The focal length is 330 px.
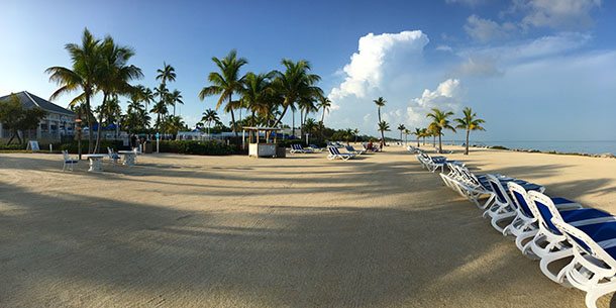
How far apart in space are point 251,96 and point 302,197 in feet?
69.5

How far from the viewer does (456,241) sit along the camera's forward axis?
4355mm

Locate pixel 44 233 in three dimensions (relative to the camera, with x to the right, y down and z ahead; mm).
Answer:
(-3606, 1094, 4469)

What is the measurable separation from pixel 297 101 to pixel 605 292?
28.0 metres

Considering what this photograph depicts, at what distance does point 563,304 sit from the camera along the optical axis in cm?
276

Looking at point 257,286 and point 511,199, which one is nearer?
point 257,286

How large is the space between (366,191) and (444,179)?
2.06m

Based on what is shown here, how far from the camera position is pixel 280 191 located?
27.5 ft

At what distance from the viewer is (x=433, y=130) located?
35.0 m

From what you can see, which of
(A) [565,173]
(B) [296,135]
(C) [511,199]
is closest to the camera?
(C) [511,199]

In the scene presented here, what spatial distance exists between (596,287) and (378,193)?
560 centimetres

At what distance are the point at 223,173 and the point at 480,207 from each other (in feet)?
29.1

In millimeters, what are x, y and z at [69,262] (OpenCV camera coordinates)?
(-2561, 1159, 3496)

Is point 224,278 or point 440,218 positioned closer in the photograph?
point 224,278

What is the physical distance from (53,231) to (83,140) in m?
24.4

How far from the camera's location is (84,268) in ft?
11.0

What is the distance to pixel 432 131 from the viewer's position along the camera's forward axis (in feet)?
116

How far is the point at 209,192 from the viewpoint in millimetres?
8070

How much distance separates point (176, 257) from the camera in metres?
3.69

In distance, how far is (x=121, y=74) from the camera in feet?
58.1

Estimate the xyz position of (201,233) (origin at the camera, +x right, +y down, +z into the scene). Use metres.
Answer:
(-1.51, 1.13, 4.62)

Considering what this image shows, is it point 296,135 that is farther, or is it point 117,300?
point 296,135

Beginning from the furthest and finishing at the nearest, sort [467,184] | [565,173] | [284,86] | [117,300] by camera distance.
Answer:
[284,86] → [565,173] → [467,184] → [117,300]
